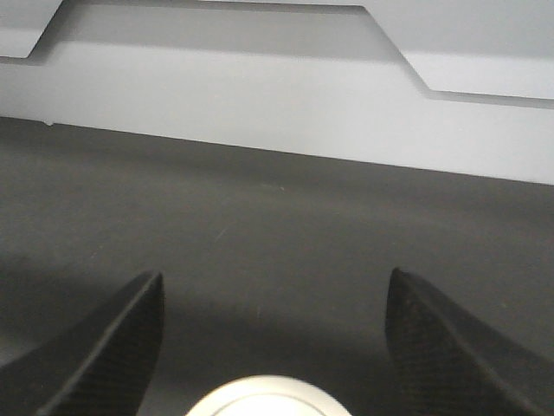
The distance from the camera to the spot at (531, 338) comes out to 13.7 inches.
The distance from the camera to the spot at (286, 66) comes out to 27.1 inches.
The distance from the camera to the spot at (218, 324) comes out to 13.7 inches.
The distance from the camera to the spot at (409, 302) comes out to 4.1 inches.
